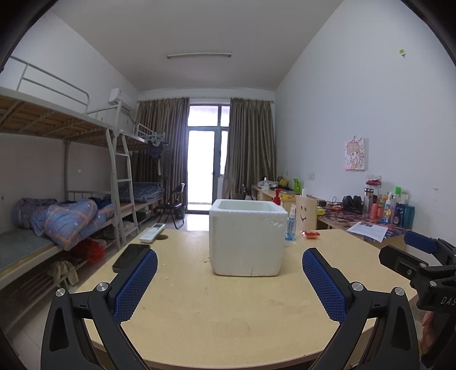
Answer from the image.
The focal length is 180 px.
Between the remote and the image centre, which has the larger pixel x-coordinate, the centre or the object?

the centre

If the small spray bottle at 290,234 is towed to the right on screen, is it being pulled toward the remote?

no

Suppose the white foam block at 246,230 and the remote were shifted, keeping their distances from the camera, so it looked straight through both. Which would be in front, the remote or the white foam block at 246,230?

the white foam block

From the camera's view, would pushing the black phone on its right side make it slide toward the small spray bottle at 290,234?

no

